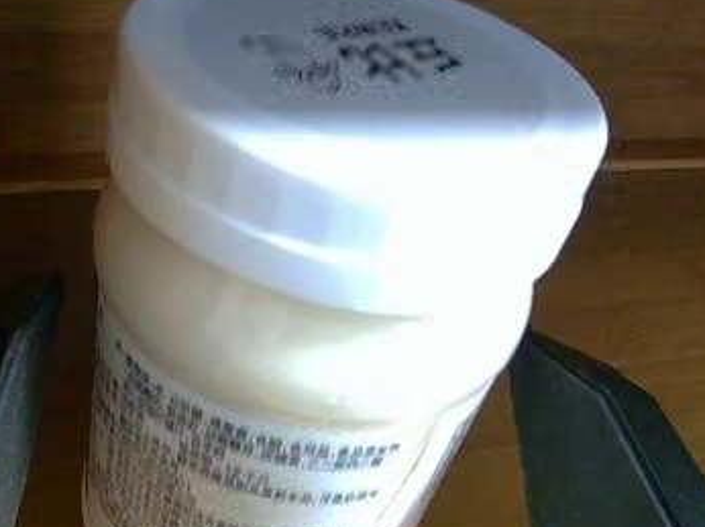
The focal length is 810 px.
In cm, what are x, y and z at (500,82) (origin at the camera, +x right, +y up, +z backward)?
(1.5, 1.9, -8.9)

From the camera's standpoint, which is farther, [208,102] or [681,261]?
[681,261]

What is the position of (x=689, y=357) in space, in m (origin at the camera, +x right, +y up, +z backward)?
(0.082, -0.023, -0.211)

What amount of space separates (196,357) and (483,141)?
36mm

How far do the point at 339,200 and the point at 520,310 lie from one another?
0.108ft

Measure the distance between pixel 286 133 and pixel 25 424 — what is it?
0.053 metres

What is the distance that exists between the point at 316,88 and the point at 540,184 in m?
0.023

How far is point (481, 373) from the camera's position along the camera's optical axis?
91 mm

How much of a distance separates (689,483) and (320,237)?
0.046 m

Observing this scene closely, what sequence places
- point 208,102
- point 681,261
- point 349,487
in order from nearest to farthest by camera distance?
point 208,102 < point 349,487 < point 681,261

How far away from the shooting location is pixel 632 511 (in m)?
0.086

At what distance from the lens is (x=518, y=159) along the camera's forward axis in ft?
0.256

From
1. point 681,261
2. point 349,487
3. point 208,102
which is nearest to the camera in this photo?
point 208,102

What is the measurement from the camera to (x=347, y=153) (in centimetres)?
7.2

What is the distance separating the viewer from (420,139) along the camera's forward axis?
75mm

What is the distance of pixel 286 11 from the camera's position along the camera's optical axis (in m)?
0.094

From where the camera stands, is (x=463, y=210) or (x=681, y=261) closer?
(x=463, y=210)

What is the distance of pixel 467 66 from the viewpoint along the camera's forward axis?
0.297 ft

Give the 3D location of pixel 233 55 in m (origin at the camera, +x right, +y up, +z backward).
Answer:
(-0.012, 0.021, -0.081)

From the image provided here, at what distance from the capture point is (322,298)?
0.076 meters

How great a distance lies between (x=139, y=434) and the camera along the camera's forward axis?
3.72 inches

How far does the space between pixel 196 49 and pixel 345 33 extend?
0.062 ft
